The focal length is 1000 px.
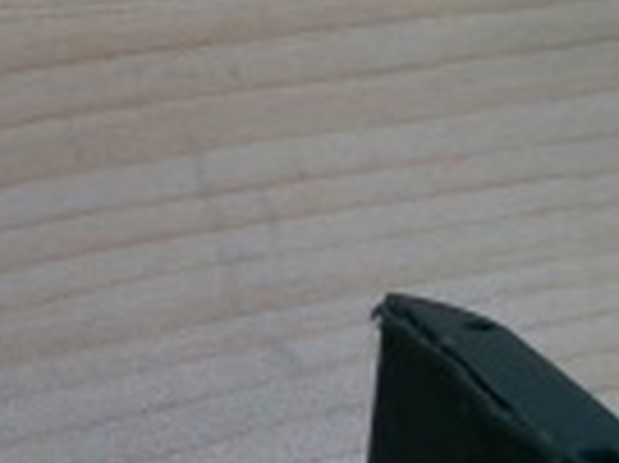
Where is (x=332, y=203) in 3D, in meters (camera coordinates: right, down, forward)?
(0.003, -0.004, 0.166)

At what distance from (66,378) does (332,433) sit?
0.038 metres

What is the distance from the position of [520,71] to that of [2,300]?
0.102m

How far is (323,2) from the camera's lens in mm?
192

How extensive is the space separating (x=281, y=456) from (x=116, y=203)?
0.155 ft

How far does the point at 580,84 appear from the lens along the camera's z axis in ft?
0.637

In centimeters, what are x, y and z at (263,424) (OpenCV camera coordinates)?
(-0.7, 2.7, 14.1)

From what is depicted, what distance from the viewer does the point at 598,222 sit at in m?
0.177

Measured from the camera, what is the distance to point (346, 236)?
0.163 m

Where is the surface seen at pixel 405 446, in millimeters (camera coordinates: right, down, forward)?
(9, 21, 99)

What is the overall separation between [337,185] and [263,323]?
0.097 feet

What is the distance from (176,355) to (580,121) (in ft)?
0.281

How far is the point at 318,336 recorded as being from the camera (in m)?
0.152

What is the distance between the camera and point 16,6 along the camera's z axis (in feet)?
0.573

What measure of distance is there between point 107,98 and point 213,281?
0.127ft

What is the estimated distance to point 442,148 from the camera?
17.8cm

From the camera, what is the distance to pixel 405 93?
0.602ft

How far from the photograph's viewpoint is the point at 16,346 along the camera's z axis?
0.452 feet
